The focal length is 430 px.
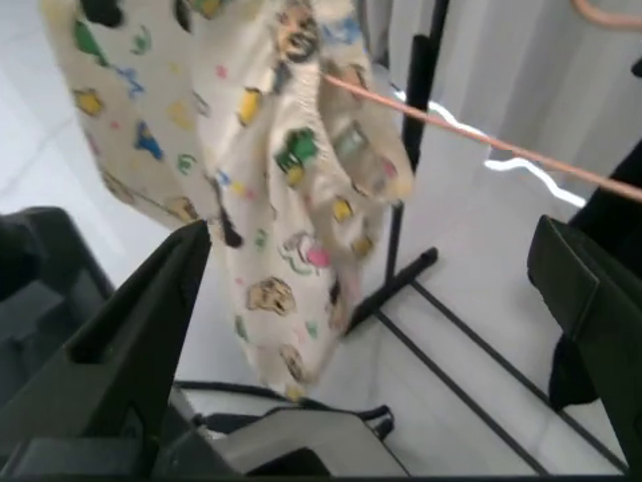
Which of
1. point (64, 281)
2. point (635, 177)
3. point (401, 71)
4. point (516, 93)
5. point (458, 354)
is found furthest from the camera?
point (401, 71)

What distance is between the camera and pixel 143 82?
327mm

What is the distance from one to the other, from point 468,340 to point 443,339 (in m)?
0.07

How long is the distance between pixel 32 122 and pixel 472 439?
1.93 meters

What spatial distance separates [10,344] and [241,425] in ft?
1.70

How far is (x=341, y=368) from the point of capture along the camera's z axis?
3.606 feet

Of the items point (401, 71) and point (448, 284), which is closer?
point (448, 284)

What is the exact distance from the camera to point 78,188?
152.0 cm

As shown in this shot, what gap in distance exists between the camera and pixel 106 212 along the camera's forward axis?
1.45 m

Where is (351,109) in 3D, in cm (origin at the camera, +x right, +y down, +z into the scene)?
(2.1, -9.1, 29.6)

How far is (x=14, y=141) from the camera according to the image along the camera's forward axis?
1.70 metres

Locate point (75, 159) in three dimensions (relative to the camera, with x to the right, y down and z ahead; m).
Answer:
(-0.896, -0.297, 1.608)

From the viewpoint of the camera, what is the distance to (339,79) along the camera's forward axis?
0.27 m

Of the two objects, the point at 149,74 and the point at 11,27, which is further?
the point at 11,27

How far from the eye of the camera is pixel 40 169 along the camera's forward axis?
5.228 ft

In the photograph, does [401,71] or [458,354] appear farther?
[401,71]

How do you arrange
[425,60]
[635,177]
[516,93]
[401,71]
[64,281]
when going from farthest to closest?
[401,71] > [516,93] > [425,60] > [635,177] > [64,281]

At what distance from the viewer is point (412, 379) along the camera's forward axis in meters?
1.07

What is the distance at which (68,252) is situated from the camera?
42.3 centimetres

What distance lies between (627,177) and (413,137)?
342 mm

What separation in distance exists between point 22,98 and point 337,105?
2085 millimetres

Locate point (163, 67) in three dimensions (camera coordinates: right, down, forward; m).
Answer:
(-0.112, -0.124, 0.312)

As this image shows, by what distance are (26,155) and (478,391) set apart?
1742 mm
